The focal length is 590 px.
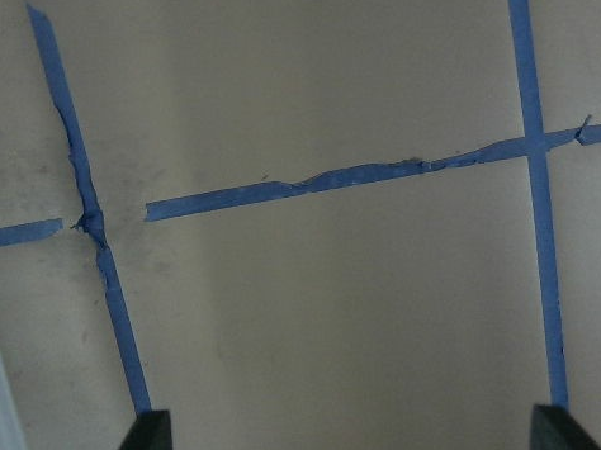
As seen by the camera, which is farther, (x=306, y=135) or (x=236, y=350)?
(x=236, y=350)

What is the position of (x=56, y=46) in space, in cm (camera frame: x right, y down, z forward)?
(-12.4, -9.1, 29.7)

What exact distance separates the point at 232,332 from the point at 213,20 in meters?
0.17

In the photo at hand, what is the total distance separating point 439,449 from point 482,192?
0.16m

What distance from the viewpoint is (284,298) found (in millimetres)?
329

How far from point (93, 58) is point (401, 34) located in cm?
15.8

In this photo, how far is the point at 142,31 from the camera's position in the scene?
0.29m

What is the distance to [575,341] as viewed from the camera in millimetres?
333

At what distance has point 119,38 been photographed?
11.66 inches

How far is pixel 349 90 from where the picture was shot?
0.987ft

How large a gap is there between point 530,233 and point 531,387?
9.2 centimetres

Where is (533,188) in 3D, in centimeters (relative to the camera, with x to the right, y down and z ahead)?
(12.5, -2.0, 31.2)

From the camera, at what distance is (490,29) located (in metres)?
0.29

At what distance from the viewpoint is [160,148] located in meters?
0.31

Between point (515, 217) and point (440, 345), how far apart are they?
8.3 centimetres

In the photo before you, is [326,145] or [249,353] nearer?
[326,145]

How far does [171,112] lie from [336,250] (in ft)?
0.38

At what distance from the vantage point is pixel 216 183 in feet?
1.03

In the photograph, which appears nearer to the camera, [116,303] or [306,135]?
[306,135]

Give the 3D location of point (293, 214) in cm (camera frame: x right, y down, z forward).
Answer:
(-0.4, -0.6, 31.7)

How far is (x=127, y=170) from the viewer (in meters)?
0.31
